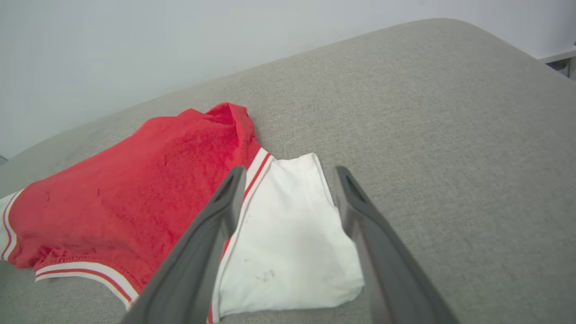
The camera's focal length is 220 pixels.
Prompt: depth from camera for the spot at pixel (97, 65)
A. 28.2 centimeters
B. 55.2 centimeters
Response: B. 55.2 centimeters

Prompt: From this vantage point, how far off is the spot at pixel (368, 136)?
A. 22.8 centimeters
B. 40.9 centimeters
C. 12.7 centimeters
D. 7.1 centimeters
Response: A. 22.8 centimeters

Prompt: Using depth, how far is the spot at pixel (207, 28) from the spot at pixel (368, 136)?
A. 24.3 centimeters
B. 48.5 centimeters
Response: B. 48.5 centimeters

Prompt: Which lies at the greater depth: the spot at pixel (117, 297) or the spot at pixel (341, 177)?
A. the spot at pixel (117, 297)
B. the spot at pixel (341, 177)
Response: A. the spot at pixel (117, 297)

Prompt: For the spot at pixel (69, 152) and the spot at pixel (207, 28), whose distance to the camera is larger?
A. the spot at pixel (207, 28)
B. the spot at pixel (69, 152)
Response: A. the spot at pixel (207, 28)

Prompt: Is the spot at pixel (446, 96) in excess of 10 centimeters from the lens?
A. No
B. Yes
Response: B. Yes

